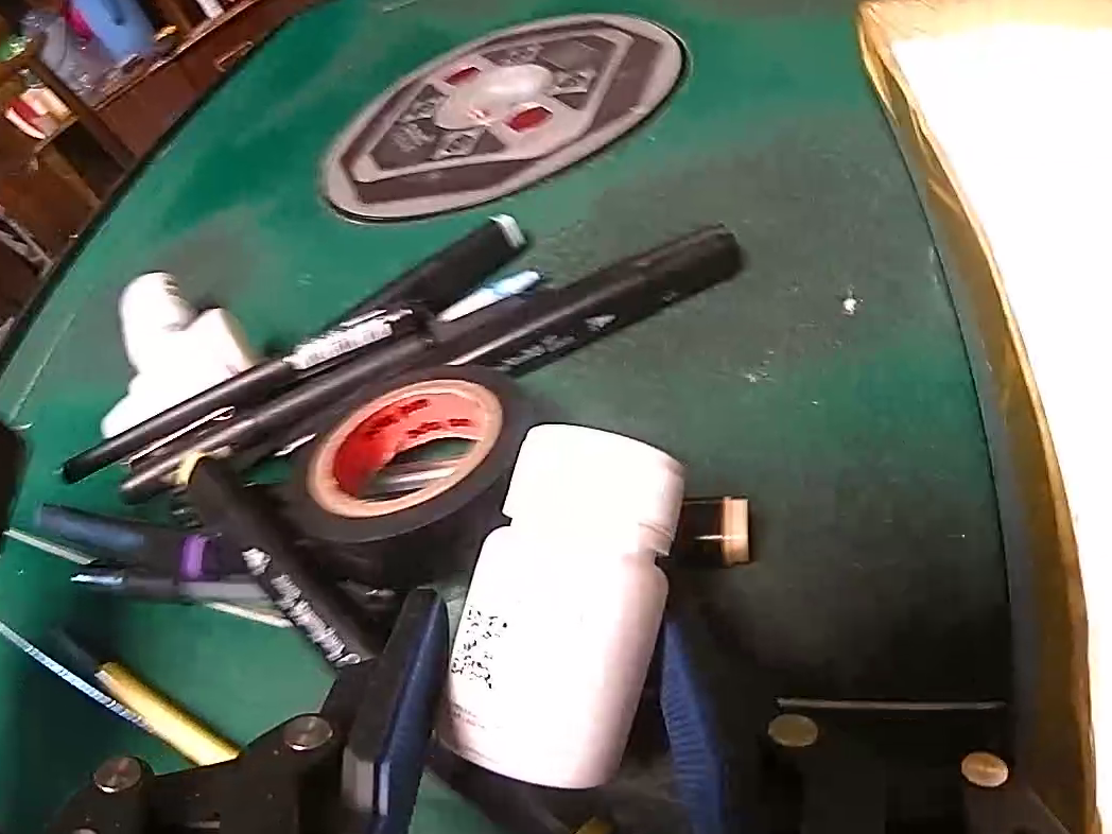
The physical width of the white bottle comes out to 0.032 meters.
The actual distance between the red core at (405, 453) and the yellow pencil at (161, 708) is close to 0.106 meters.
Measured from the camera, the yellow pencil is 0.152 meters away.
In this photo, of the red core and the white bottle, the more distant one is the red core.
